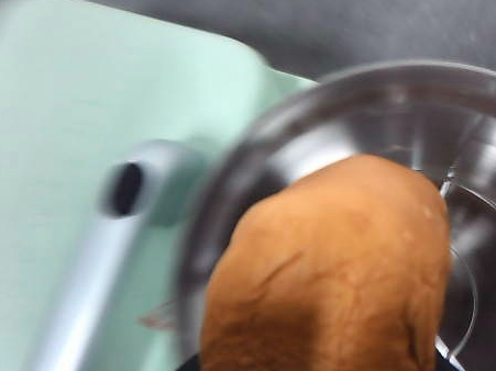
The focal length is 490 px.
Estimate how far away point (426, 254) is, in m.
0.086
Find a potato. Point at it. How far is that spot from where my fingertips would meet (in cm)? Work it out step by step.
Where the fingertips would meet: at (313, 356), depth ~ 12.3 cm
Potato: at (322, 333), depth ~ 8.1 cm
Ahead = object depth - fingertip depth = 8.1 - 12.3 = -4.2 cm
Right of the fingertips ~ 0.1 cm
Down from the fingertips ~ -1.4 cm
Straight-line distance = sqrt(ahead**2 + right**2 + down**2) = sqrt((-4.2)**2 + 0.1**2 + (-1.4)**2) = 4.4 cm
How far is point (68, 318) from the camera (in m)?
0.188
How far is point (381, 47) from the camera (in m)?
0.308
